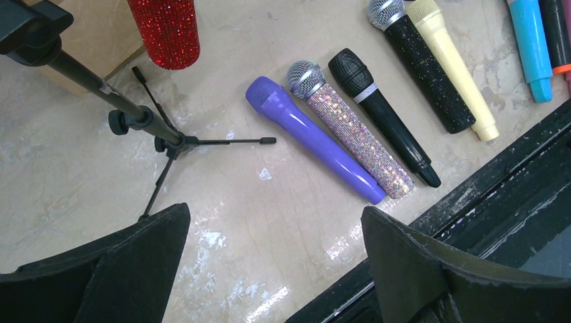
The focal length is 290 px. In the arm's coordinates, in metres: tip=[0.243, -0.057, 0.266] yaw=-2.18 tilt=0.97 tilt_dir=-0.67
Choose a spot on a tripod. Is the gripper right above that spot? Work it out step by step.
Tripod: pixel (36, 27)
Spot straight below the gripper: (264, 204)
Error right in the image ≈ -0.097 m
Error up in the image ≈ 0.073 m
Image right, in the arm's axes = (cos(yaw), sin(yaw)) = (cos(-2.18), sin(-2.18)) = (-0.572, -0.820)
Image up, in the arm's axes = (-sin(yaw), cos(yaw)) = (0.820, -0.572)
Move = error right * image right + error up * image up = -0.097 * (-0.572, -0.820) + 0.073 * (0.820, -0.572) = (0.115, 0.038) m
Target = tip + move = (0.243, -0.057) + (0.115, 0.038) = (0.358, -0.019) m
Distance to move = sqrt(0.115^2 + 0.038^2) = 0.121 m
Lined up (within 0.02 m)? 0.121 >= 0.02, so no
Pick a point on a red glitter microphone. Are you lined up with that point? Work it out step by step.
Red glitter microphone: pixel (165, 18)
Spot straight below the gripper: (264, 204)
Error right in the image ≈ -0.068 m
Error up in the image ≈ 0.117 m
Image right, in the arm's axes = (cos(yaw), sin(yaw)) = (cos(-2.18), sin(-2.18)) = (-0.572, -0.820)
Image up, in the arm's axes = (-sin(yaw), cos(yaw)) = (0.820, -0.572)
Move = error right * image right + error up * image up = -0.068 * (-0.572, -0.820) + 0.117 * (0.820, -0.572) = (0.135, -0.011) m
Target = tip + move = (0.243, -0.057) + (0.135, -0.011) = (0.378, -0.068) m
Distance to move = sqrt(0.135^2 + (-0.011)^2) = 0.135 m
Lined up (within 0.02 m)? 0.135 >= 0.02, so no
